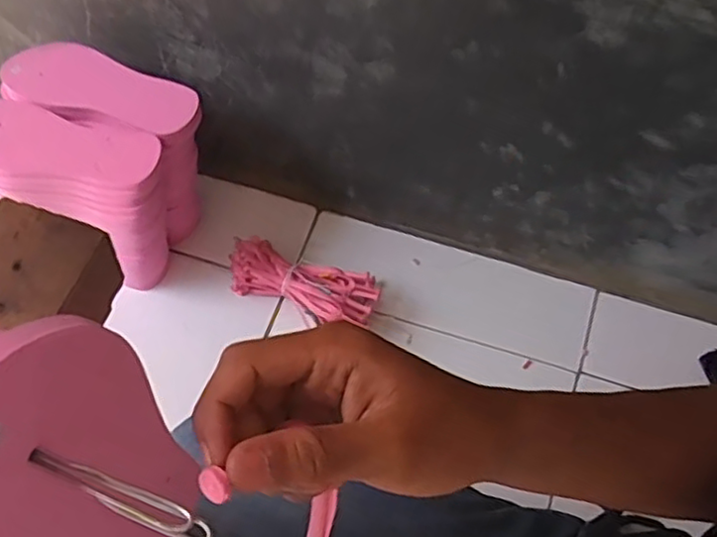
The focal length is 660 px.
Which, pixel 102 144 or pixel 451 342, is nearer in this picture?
pixel 102 144

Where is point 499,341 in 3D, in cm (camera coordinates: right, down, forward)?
(17.7, 9.7, 87.5)

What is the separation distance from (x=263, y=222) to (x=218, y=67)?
21.6 centimetres

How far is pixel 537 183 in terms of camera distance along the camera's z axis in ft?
2.65

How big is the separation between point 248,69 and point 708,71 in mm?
469

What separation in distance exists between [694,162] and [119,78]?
63.1 centimetres

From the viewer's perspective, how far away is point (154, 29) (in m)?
0.79

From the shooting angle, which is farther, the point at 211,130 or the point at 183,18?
the point at 211,130

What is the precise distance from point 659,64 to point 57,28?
2.246 ft

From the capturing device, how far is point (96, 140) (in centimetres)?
73.8

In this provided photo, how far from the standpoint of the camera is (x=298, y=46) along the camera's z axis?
0.75 meters

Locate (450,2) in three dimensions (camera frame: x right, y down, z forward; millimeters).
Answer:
(80, -242, 656)

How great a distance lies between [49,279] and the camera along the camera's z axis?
266 mm

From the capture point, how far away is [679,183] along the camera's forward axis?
0.75 metres

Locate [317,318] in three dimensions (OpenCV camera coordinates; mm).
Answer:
(-55, 66, 841)

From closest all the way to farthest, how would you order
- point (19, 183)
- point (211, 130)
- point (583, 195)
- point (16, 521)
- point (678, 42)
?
point (16, 521), point (678, 42), point (19, 183), point (583, 195), point (211, 130)

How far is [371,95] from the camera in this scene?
2.530 ft

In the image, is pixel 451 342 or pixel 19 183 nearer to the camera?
pixel 19 183

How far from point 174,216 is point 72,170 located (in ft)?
0.53

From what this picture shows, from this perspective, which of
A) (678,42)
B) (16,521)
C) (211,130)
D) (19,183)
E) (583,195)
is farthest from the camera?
(211,130)

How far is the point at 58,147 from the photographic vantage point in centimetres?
73.0

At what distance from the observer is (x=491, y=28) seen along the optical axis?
2.178ft

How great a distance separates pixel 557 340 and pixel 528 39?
381mm
